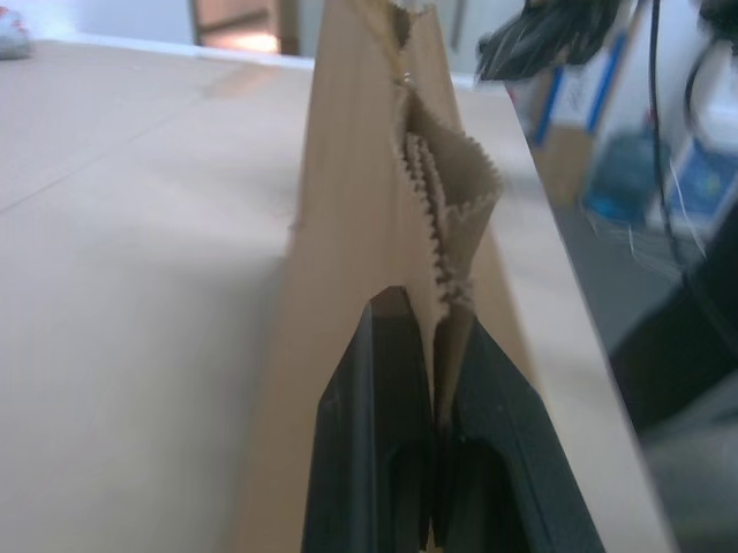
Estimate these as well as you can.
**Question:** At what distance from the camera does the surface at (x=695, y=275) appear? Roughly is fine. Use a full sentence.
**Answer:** Along the camera's viewing axis, the surface at (x=695, y=275) is 0.43 m out.

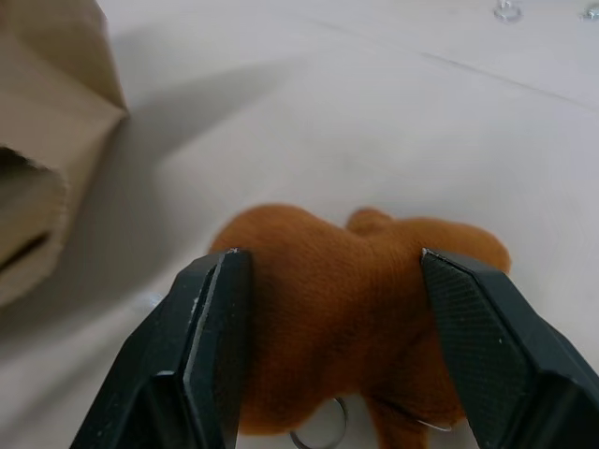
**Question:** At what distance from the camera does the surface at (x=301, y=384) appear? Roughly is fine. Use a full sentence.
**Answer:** Along the camera's viewing axis, the surface at (x=301, y=384) is 0.09 m out.

